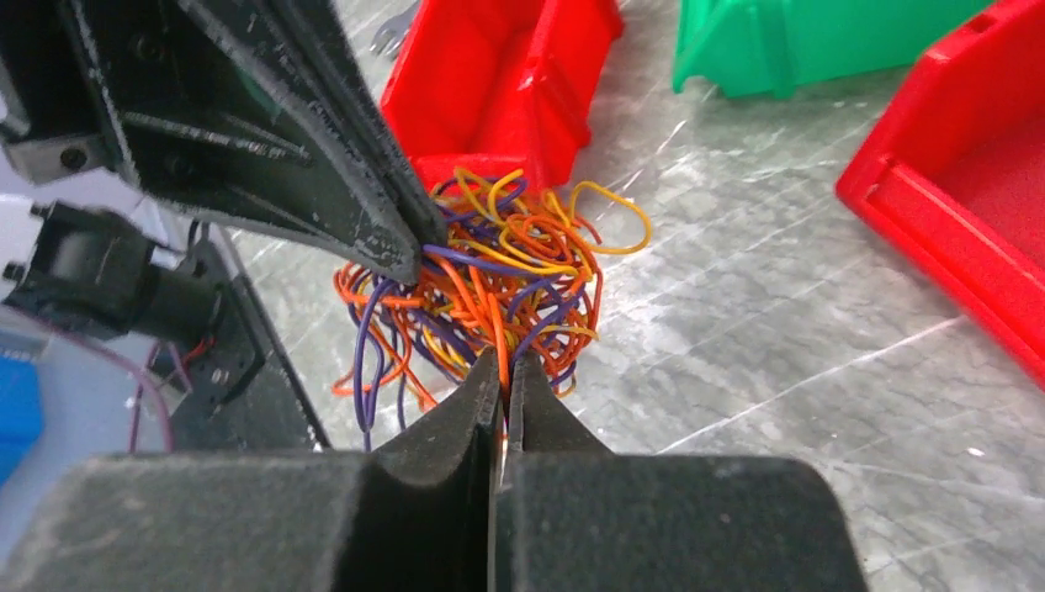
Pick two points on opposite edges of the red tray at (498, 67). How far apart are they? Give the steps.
Actual span ~ 13.8 cm
Edge pixels: (385, 93), (593, 93)
Span in pixels = 593 - 385 = 208 px
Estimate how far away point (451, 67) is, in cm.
38.7
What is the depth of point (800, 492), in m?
0.03
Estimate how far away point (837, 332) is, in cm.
24.4
